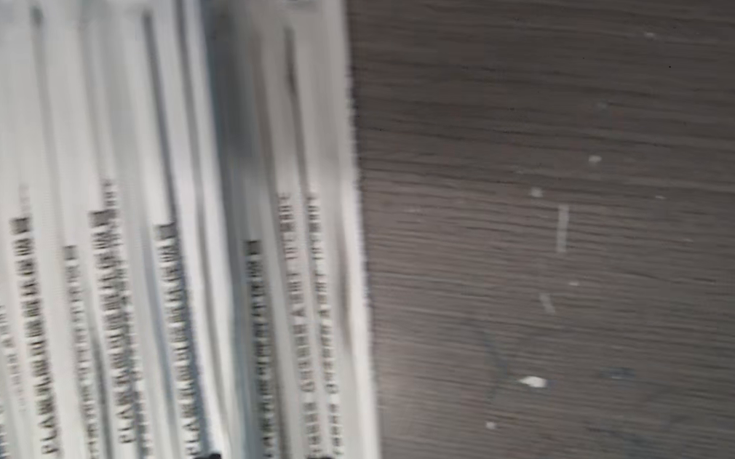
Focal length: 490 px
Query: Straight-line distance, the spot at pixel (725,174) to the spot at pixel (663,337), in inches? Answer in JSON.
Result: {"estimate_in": 2.3}
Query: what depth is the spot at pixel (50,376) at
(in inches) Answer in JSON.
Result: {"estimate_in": 7.0}
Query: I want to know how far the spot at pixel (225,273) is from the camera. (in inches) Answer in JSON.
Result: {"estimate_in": 6.9}
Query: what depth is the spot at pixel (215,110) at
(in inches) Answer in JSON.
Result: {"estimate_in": 6.4}
